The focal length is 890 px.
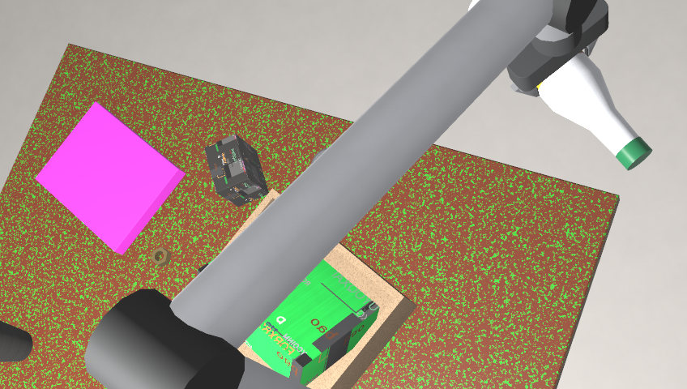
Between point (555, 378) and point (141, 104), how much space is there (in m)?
0.811

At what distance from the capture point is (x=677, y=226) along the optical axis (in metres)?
2.054

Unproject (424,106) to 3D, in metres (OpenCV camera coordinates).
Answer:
(0.055, -0.059, 0.596)

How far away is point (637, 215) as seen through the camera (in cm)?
208.9

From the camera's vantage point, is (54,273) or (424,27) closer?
(54,273)

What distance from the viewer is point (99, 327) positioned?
1.677 ft

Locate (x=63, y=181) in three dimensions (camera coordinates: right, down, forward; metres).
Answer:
(-0.468, -0.022, 1.485)

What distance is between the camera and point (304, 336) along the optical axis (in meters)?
1.172

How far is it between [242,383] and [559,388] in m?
1.597

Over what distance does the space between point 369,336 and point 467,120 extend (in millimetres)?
1197

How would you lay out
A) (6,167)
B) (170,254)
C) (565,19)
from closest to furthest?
1. (565,19)
2. (170,254)
3. (6,167)

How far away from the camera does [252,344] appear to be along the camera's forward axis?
1.210 meters

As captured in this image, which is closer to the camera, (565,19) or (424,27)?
(565,19)

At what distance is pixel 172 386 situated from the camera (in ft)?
1.594

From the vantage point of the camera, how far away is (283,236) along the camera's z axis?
543mm

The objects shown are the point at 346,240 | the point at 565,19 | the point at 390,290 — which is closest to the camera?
the point at 565,19

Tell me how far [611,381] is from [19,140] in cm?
185.8

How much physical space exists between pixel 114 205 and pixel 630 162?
2.878ft

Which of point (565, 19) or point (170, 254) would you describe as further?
point (170, 254)

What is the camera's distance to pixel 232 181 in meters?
1.318

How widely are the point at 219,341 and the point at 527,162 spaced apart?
1.785 meters

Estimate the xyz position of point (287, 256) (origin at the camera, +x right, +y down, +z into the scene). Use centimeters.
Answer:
(-3.4, 3.8, 54.1)

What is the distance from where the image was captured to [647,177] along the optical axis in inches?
82.93
